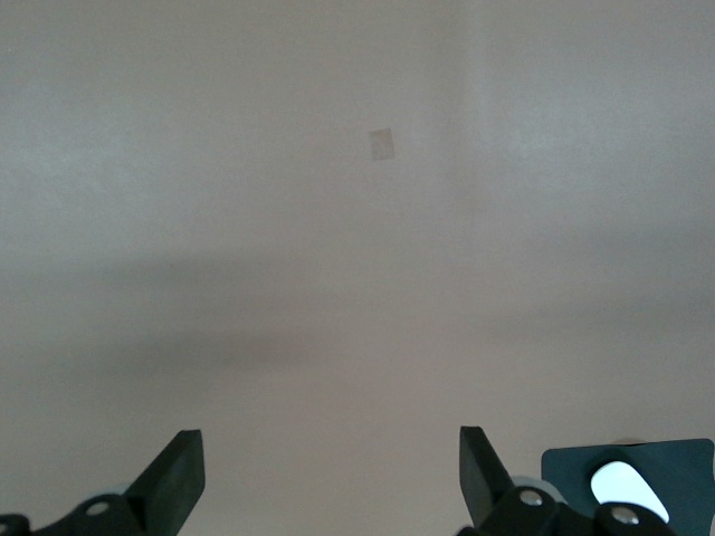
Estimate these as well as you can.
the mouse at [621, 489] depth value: 0.495m
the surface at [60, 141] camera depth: 0.432m
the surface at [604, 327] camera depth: 0.479m
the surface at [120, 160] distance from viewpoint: 0.437m
